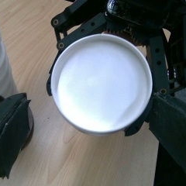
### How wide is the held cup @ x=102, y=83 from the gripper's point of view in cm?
around 6.1 cm

